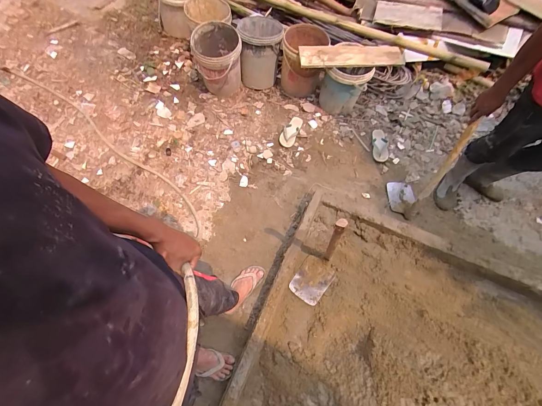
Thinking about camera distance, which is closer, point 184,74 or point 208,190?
point 208,190

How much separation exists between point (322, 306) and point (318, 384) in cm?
32.4

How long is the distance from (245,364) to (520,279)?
4.454 feet

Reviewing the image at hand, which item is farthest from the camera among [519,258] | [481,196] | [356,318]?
[481,196]

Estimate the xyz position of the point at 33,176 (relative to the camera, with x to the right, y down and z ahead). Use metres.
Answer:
(-0.174, -0.019, 0.200)

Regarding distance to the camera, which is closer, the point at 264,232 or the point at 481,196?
the point at 264,232

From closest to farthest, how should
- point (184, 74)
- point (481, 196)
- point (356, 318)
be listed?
point (356, 318), point (481, 196), point (184, 74)

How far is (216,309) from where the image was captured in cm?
97.0

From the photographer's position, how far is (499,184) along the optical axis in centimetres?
167.4

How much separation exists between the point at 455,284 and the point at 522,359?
16.01 inches

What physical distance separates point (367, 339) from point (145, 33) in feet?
8.529

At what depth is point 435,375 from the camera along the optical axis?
100.2cm

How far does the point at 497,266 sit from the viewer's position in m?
1.344

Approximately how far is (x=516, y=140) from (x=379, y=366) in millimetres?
1101

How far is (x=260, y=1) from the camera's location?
7.234ft

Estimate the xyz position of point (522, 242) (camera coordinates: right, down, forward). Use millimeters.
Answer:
(1409, 222, 1536)

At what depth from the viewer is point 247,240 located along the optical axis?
148.0 centimetres

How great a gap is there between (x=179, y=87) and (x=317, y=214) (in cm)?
134.5

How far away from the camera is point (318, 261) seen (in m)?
1.413

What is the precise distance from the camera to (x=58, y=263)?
19.2 cm

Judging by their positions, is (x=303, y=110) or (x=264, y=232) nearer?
(x=264, y=232)

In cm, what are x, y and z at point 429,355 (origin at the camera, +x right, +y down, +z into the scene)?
(61.8, 59.6, 106.5)

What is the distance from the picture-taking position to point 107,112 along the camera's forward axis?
5.844 ft
